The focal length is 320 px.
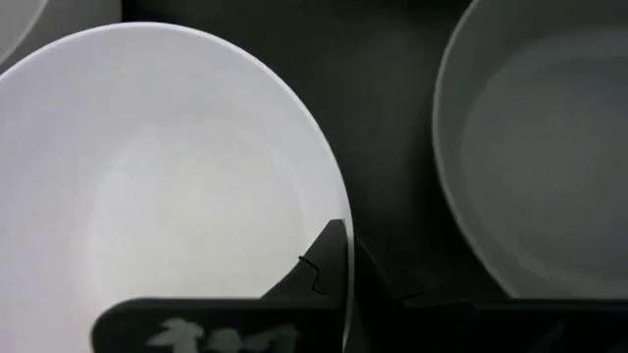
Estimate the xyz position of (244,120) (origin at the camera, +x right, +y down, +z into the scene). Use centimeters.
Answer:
(-3.0, -2.5, 13.7)

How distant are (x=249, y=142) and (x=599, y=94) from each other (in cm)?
16.5

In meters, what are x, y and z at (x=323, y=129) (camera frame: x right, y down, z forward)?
(0.005, -0.027, 0.180)

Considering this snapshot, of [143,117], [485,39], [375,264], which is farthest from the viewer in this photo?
[143,117]

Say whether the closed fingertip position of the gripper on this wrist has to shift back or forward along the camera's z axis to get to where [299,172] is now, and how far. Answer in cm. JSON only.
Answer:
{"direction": "forward", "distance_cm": 2.4}

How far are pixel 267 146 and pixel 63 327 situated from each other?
0.402 ft

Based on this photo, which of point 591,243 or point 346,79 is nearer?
point 591,243

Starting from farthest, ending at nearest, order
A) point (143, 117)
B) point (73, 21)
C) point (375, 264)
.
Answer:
point (73, 21) > point (143, 117) > point (375, 264)

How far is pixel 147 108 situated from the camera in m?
0.144

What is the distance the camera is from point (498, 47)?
0.137 meters

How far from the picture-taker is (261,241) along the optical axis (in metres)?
0.145

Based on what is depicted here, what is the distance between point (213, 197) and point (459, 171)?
0.119 metres

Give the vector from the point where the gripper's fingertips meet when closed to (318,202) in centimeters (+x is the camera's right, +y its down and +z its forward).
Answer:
(-0.9, -0.9, 1.8)

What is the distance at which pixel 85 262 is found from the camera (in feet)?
0.505

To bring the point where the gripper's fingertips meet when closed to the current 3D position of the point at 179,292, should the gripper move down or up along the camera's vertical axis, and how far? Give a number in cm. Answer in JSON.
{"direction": "down", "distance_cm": 3.6}

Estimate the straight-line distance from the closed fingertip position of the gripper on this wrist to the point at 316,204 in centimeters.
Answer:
2.3

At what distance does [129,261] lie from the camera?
15.4 centimetres

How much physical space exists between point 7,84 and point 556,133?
0.762 ft

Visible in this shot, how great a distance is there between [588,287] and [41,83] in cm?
23.6

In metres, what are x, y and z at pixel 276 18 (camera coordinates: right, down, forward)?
(-0.024, -0.100, 0.198)

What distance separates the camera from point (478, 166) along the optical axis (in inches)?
6.11

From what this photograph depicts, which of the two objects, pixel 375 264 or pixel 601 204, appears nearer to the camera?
pixel 375 264

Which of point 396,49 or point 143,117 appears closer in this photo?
point 143,117

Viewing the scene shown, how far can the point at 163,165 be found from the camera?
0.507ft

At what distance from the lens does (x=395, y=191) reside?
16.6 cm

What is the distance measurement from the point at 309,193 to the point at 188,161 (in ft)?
0.208

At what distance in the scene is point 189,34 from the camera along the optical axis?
0.365 ft
